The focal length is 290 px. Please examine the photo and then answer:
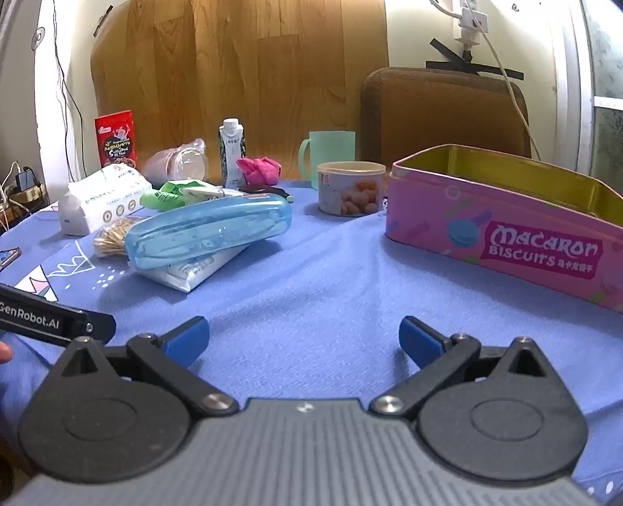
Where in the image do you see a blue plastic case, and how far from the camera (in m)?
(210, 231), 0.222 m

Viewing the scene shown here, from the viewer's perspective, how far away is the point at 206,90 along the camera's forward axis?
567mm

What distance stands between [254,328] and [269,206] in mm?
110

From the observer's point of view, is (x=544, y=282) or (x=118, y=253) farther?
(x=118, y=253)

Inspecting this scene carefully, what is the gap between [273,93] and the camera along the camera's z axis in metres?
0.55

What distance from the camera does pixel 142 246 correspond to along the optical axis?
202 mm

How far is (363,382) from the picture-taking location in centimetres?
13.3

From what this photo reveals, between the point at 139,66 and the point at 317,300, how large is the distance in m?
0.74

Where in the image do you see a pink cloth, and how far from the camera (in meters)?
(259, 169), 0.508 meters

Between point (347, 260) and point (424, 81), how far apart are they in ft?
1.47

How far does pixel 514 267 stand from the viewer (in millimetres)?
197

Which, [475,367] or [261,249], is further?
[261,249]

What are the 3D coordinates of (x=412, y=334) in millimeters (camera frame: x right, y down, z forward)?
(48, 37, 116)

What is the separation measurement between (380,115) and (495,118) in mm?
246

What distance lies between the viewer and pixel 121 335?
0.16m

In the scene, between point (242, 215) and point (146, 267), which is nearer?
point (146, 267)

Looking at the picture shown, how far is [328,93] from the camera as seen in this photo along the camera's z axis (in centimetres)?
53.0

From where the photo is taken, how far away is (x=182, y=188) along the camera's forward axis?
0.36m

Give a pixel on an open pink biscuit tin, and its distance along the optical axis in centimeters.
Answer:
[506,229], 19.1 centimeters

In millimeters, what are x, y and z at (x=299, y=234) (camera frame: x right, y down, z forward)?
(-3, -15, 294)
